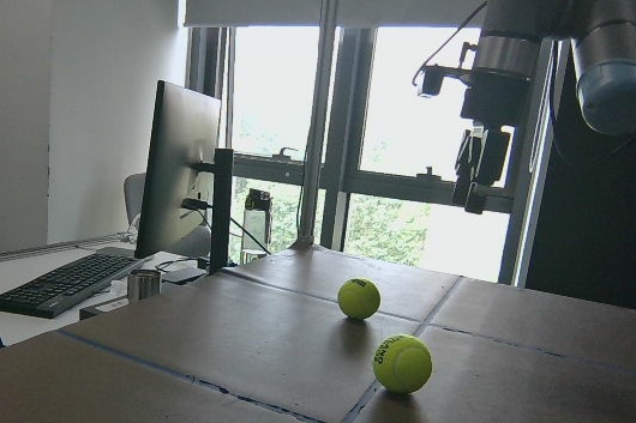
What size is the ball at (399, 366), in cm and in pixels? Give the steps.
Real size ≈ 6.6 cm
Opposite edges: (382, 384), (423, 343)
Apparent size = √((423 − 382)² + (384 − 343)²) = 58 px
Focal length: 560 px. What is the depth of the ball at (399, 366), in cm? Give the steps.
Distance from the camera = focal length × real size ÷ apparent size = 560 × 6.6 ÷ 58 = 63.7 cm
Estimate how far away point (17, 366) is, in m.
0.62
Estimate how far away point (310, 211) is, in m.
1.36
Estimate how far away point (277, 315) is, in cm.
87.1
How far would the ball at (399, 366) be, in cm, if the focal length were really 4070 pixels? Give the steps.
Distance from the camera = focal length × real size ÷ apparent size = 4070 × 6.6 ÷ 58 = 463.1 cm
